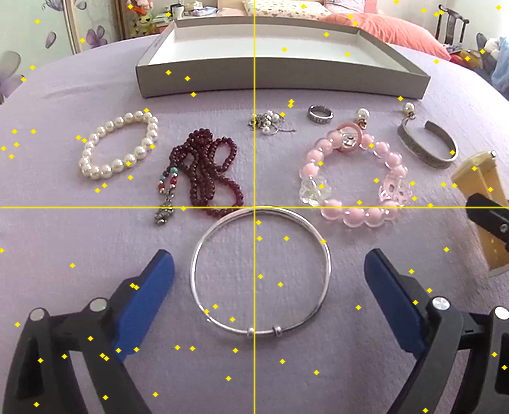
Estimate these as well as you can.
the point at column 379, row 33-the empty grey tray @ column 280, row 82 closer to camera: the empty grey tray @ column 280, row 82
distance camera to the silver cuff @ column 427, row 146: 186 mm
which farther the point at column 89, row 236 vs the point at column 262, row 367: the point at column 89, row 236
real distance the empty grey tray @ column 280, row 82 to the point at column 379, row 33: 1152 mm
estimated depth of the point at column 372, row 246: 130 mm
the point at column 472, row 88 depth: 326 mm
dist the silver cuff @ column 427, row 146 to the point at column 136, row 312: 249 mm
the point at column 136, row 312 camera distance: 78 mm
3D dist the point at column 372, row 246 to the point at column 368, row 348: 58 mm
